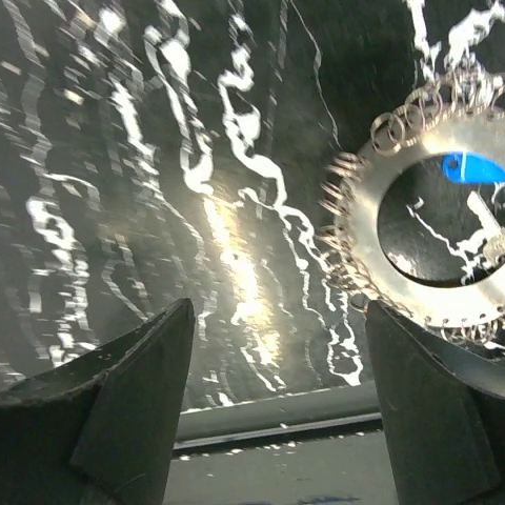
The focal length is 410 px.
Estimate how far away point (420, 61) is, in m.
0.23
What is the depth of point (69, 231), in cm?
31.2
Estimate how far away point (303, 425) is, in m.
0.33
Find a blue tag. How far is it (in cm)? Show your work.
Position in the image: (463, 168)
Edge pixels: (442, 168), (501, 168)
Size in the image = 501 - 442 = 59 px
True size: about 3.3 cm
Depth = focal length * true size / size in the image = 410 * 3.3 / 59 = 22.9 cm
